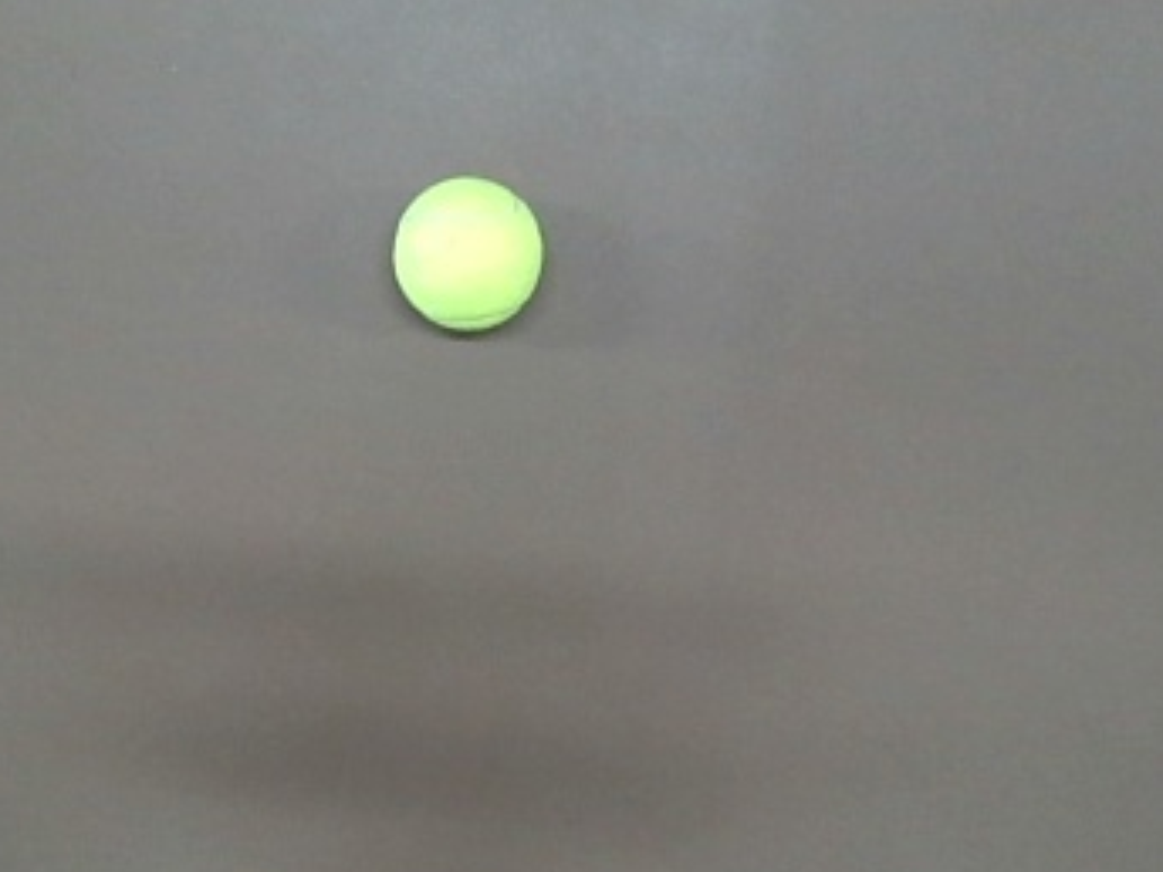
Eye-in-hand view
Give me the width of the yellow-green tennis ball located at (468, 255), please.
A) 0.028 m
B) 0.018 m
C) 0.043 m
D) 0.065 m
D
